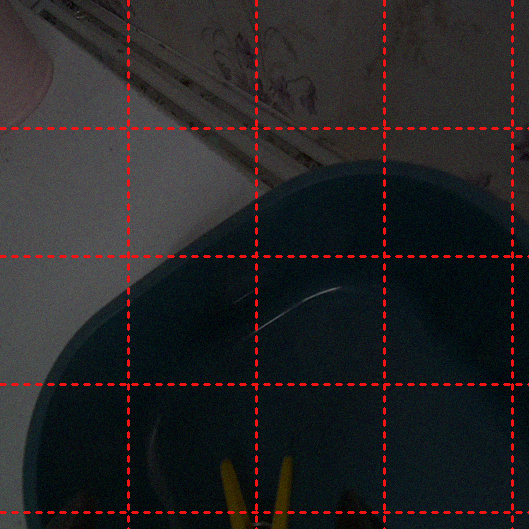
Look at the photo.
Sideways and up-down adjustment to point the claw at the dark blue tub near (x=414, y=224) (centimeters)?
right by 7.1 and up by 5.6
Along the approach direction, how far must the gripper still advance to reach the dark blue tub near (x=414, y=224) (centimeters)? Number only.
6.4
